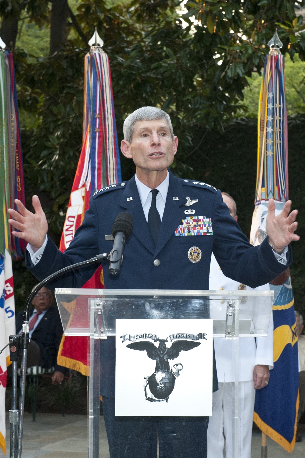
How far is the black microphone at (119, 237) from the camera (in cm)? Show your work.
Edge pixels: (123, 212), (115, 274)
Real span across the view ≈ 20.5 cm
Span in the image = √((123 - 115)² + (274 - 212)²) = 63 px
Focal length ≈ 1120 px
Distance = focal length · real span / span in the image = 1120 · 20.5 / 63 = 364.4 cm
